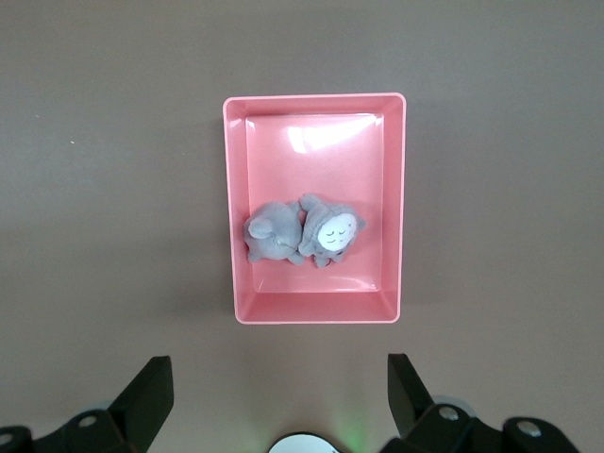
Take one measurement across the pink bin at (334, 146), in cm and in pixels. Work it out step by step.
Real span ≈ 24.4 cm
Edge pixels: (229, 208), (402, 208)
Span in pixels = 402 − 229 = 173 px
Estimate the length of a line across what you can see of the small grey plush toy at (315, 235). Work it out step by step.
Real span ≈ 9.5 cm
Edge pixels: (302, 255), (338, 204)
Span in pixels = √((338 − 302)² + (255 − 204)²) = 62 px
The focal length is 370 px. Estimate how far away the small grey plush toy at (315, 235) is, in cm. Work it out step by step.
Distance = focal length × real span ÷ span in pixels = 370 × 9.5 ÷ 62 = 56.7 cm
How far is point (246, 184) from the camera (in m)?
0.592
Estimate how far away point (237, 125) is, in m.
0.541
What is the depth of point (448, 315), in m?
0.632
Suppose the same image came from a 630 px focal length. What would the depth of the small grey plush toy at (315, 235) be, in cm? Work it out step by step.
Distance = focal length × real span ÷ span in pixels = 630 × 9.5 ÷ 62 = 96.5 cm
